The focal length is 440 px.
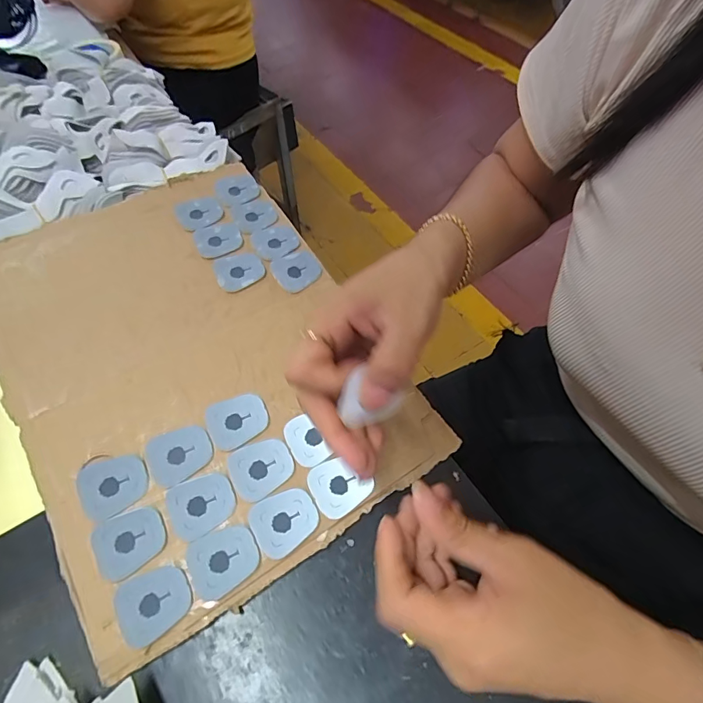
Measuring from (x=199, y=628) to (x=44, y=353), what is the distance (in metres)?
0.216

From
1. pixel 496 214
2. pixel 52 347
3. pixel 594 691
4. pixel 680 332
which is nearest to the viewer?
pixel 594 691

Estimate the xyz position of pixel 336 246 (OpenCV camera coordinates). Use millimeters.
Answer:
(-53, -361, 1499)

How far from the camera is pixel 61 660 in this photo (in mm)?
238

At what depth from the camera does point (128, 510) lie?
0.859 ft

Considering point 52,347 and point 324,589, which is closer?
point 324,589

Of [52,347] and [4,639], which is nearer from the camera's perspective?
[4,639]

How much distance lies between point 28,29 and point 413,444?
846 millimetres

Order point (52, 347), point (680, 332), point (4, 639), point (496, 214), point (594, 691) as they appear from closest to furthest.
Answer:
point (594, 691) < point (680, 332) < point (4, 639) < point (52, 347) < point (496, 214)

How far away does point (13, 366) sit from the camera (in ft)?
1.004

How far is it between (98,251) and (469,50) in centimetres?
248.6

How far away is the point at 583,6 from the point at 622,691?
33.3 cm

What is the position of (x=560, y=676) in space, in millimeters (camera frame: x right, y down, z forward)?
(89, 138, 185)

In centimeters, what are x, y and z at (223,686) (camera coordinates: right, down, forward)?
(-6.8, 17.8, 23.2)

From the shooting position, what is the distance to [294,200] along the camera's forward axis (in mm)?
1355

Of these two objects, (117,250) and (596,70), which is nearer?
(596,70)

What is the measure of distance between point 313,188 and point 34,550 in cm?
150.9

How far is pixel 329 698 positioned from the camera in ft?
0.749

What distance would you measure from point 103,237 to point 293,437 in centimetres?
23.7

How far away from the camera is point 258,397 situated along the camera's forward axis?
29.8cm

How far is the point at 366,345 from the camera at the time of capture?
0.765ft

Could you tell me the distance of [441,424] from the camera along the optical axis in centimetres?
30.4

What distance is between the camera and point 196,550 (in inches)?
10.02
